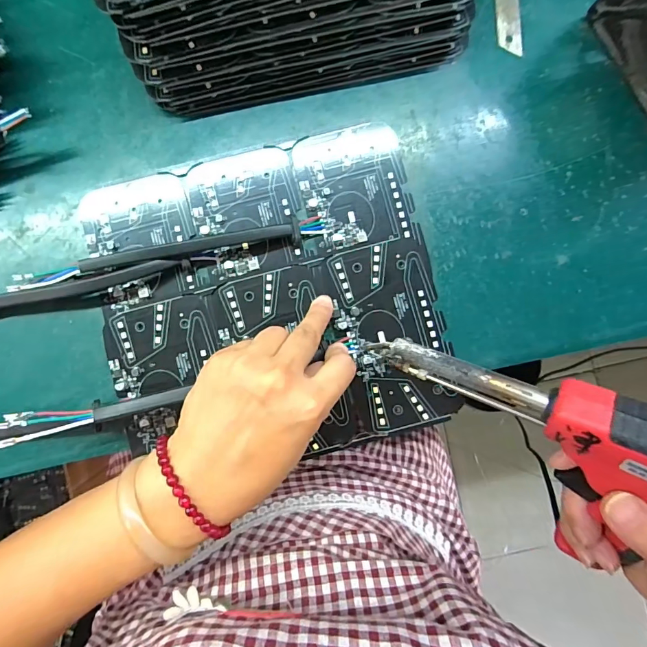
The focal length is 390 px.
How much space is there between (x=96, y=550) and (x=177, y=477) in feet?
0.18

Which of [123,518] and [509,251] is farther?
[509,251]

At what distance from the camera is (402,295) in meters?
0.29

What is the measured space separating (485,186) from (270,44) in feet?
0.59

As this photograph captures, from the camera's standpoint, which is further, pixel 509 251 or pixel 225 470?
pixel 509 251

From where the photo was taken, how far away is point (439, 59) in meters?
0.30

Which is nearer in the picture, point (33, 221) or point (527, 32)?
point (33, 221)

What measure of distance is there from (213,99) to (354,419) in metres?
0.25

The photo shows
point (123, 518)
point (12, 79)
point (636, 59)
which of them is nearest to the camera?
point (123, 518)

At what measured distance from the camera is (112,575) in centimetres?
19.7

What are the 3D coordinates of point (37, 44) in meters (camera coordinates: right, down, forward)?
(-0.216, -0.210, 0.270)

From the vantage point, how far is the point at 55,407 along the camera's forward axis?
0.26 meters

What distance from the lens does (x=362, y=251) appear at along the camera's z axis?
0.29m

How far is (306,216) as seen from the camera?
28.6 centimetres

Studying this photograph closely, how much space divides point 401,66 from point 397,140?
0.06m

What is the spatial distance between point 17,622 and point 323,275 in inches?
10.30

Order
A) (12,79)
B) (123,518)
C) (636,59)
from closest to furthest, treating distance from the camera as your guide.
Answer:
1. (123,518)
2. (12,79)
3. (636,59)

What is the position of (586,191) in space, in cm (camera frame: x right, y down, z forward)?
(19.0, -9.7, 30.3)

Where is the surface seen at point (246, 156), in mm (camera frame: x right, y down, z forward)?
(-58, -123, 282)

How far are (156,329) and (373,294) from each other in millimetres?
157

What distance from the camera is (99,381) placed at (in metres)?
0.27

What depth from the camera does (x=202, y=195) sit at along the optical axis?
0.28 m

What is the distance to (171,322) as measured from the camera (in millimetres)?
271
